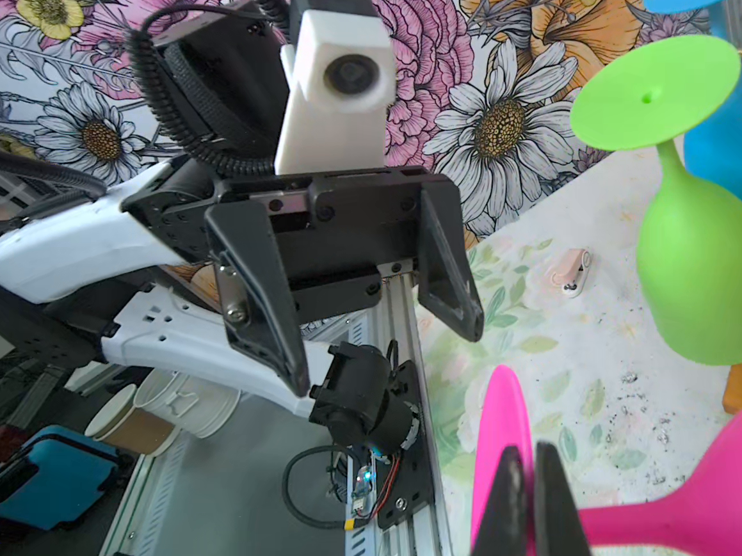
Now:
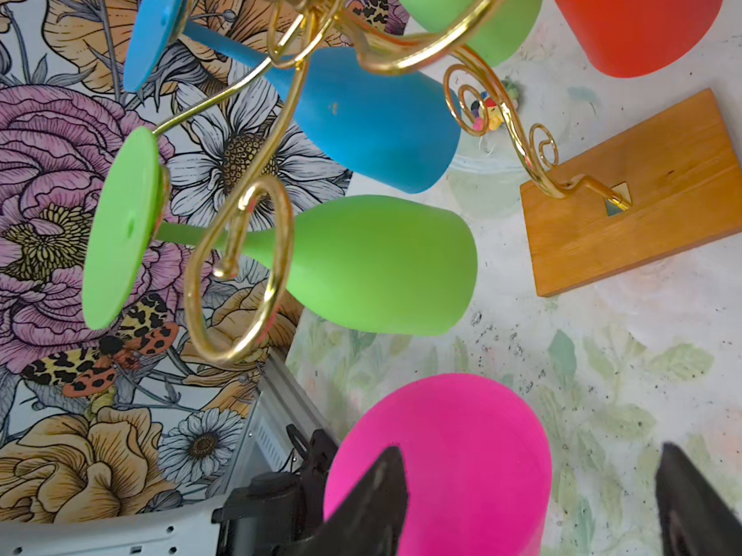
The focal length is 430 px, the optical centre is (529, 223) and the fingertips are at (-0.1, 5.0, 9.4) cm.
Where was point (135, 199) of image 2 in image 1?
[664, 80]
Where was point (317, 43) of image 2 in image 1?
out of view
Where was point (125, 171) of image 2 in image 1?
[669, 56]
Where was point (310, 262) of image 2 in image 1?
[695, 217]
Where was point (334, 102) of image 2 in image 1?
out of view
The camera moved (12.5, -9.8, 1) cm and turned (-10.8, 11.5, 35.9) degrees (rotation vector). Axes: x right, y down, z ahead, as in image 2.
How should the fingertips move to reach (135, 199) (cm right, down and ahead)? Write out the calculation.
In image 1: (664, 80)
Lens distortion: small
Corrected for the turn = (664, 80) rotated by (10.8, -11.5, -35.9) degrees = (445, -39)
Shift in x = 445 - 135 = 310 px
Pixels from centre = 445 - 529 = -84 px
Depth = (focal length · move right - pixels from centre · move ahead) / shift = (430 · 12.5 - (-84) · 1) / 310 = (5375 - (-84)) / 310 = 5459 / 310 = 17.6 cm
Right of the camera = (x - centre x) · depth / focal length = (135 - 529) · 17.6 / 430 = -16.1 cm
Down from the camera = (y - centre y) · depth / focal length = (199 - 223) · 17.6 / 430 = -1.0 cm
Offset = (right, down, depth) - fingertips = (-16.1, -1.0, 17.6) - (-0.1, 5.0, 9.4) = (-16.0, -6.0, 8.2) cm
Would the fingertips close on that exact spot? no
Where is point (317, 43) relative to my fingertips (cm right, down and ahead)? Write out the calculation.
In image 1: out of view, so can't triangulate
Depth by eye ≈ 16.1 cm
Right of the camera ≈ -7.9 cm
Down from the camera ≈ -6.3 cm
Offset = (right, down, depth) - fingertips = (-7.9, -6.3, 16.1) - (-0.1, 5.0, 9.4) = (-7.8, -11.3, 6.7) cm
Would the fingertips close on that exact spot? no
